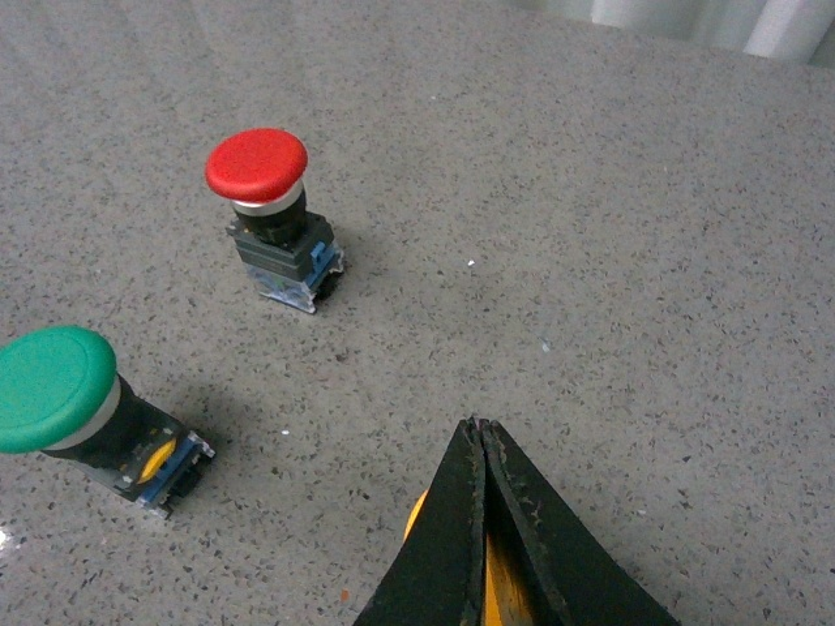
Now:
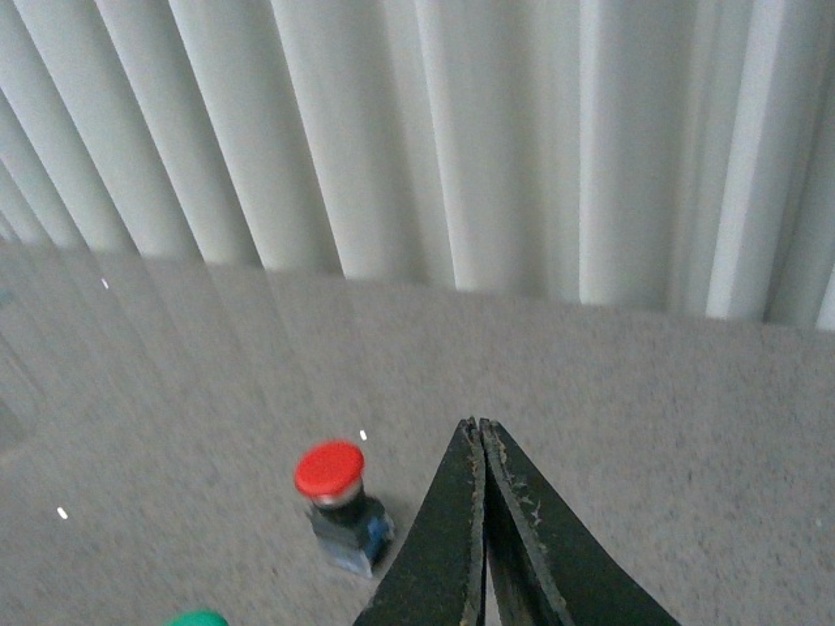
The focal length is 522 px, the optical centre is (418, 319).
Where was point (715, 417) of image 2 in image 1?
[742, 166]
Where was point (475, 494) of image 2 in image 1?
on the gripper
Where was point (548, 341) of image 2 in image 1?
[548, 63]
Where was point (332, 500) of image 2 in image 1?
[260, 205]
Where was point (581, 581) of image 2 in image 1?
on the gripper
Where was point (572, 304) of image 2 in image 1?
[581, 23]
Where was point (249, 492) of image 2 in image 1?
[156, 212]
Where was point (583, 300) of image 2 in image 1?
[596, 20]
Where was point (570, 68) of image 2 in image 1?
out of view
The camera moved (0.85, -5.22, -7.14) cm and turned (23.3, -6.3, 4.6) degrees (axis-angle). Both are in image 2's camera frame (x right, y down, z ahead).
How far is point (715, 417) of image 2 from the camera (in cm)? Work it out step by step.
In image 1: (742, 166)
Lens distortion: small
Without the rotation = (742, 166) rotated by (-23.3, 6.3, -4.6) degrees = (805, 351)
Shift in x = 805 - 715 = 90 px
Pixels from centre = 805 - 418 = 387 px
Depth = (focal length · move right - pixels from centre · move ahead) / shift = (522 · 0.85 - 387 · (-7.14)) / 90 = (443.7 - (-2763.18)) / 90 = 3206.88 / 90 = 35.6 cm
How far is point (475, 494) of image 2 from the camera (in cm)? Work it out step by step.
In image 1: it moves with the camera, so can't triangulate
Depth by eye ≈ 7.6 cm
